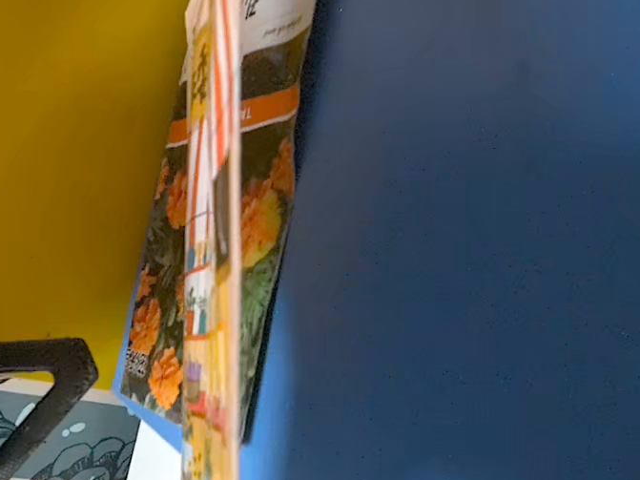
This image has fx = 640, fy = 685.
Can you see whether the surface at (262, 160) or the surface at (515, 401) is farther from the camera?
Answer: the surface at (262, 160)
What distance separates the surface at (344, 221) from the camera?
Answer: 7.3 inches
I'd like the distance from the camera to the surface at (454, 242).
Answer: 6.0 inches
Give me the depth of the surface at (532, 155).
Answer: 5.6 inches
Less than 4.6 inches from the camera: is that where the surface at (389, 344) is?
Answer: no
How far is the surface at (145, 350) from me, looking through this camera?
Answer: 10.1 inches
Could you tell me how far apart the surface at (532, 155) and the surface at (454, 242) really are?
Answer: 0.9 inches
